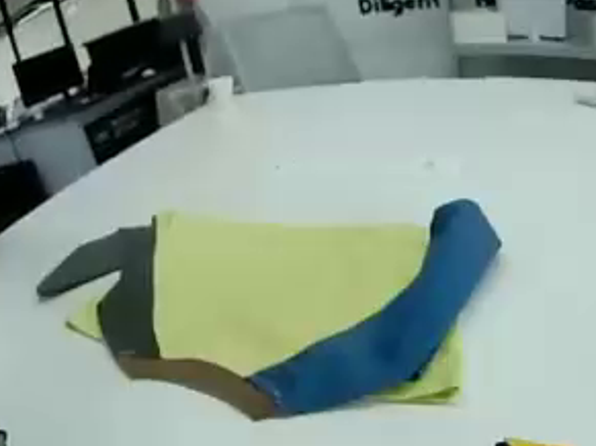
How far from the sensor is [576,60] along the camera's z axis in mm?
1926

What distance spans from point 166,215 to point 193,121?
2.057ft

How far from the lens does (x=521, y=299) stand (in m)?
0.323

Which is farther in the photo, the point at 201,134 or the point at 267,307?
the point at 201,134

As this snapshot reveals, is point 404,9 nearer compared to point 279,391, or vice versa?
point 279,391

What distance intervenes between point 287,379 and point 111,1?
4.345m

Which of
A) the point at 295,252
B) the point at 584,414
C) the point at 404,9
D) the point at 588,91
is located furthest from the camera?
the point at 404,9

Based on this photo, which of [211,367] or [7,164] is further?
[7,164]

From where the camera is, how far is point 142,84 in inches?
96.29

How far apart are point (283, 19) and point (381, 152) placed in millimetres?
972

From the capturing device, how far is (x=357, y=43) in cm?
261.8

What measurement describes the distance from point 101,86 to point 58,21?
2.140 metres

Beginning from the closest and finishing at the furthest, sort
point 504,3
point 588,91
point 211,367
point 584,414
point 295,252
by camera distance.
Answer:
point 584,414 → point 211,367 → point 295,252 → point 588,91 → point 504,3

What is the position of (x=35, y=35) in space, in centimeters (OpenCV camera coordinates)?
(-290.9, -221.3, 398.0)

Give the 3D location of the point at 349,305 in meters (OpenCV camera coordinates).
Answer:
(0.043, 0.067, 0.351)

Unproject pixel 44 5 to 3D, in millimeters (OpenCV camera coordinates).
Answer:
(-2696, -2475, 3754)

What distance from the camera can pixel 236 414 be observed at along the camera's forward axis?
27.7cm

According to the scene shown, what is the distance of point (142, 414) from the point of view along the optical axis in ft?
0.932

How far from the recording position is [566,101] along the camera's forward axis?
2.534 ft

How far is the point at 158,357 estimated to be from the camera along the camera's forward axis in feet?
1.089

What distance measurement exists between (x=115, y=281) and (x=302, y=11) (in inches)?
51.19

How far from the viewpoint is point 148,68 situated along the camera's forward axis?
2.747 meters

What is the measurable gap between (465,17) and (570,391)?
2069 millimetres
